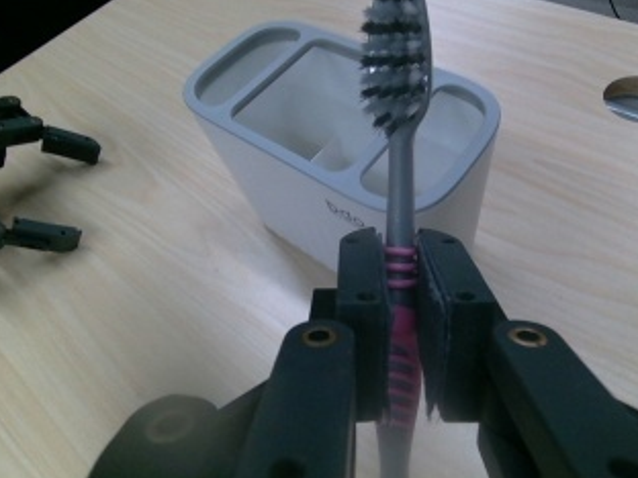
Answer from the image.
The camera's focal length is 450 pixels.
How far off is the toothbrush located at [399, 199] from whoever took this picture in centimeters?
9.8cm
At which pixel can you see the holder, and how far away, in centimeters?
[334, 186], 17.5cm
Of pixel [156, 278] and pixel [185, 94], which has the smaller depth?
Pixel [185, 94]
